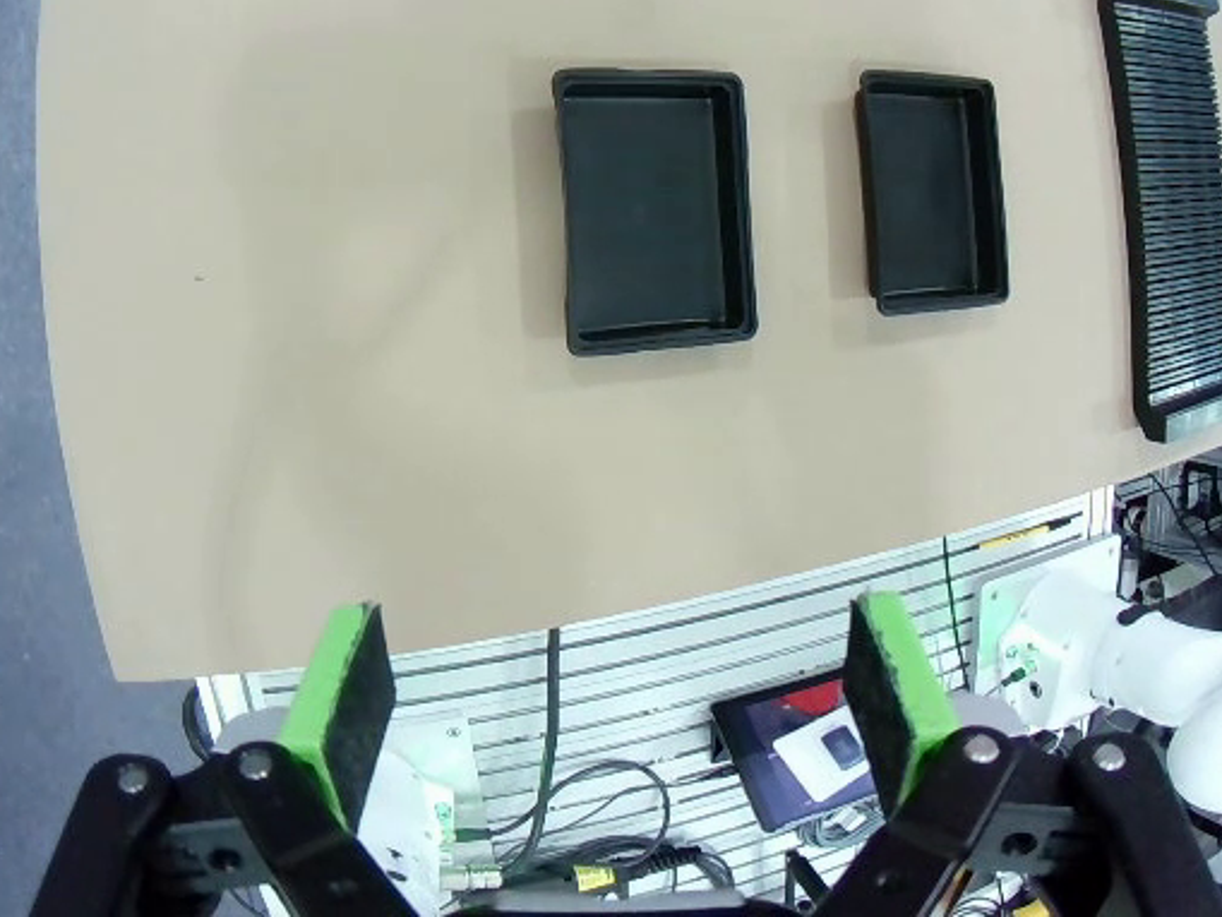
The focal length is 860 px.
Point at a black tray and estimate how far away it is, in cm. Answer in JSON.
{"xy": [651, 142], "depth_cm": 60.1}
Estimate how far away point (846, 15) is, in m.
0.641
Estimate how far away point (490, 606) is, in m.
0.597
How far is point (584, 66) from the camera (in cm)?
58.1
